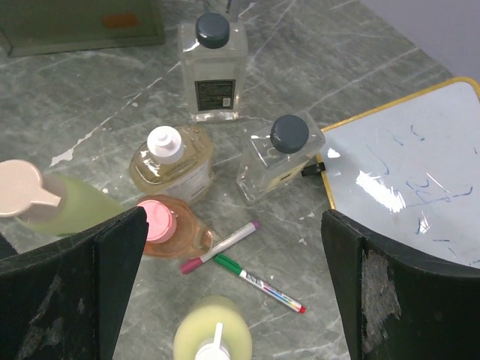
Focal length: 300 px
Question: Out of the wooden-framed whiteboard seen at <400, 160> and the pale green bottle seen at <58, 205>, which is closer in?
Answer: The pale green bottle

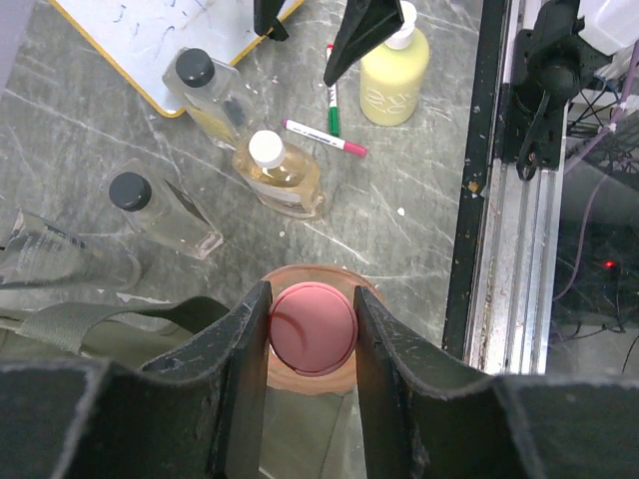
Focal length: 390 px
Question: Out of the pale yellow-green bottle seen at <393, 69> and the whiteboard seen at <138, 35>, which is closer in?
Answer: The pale yellow-green bottle

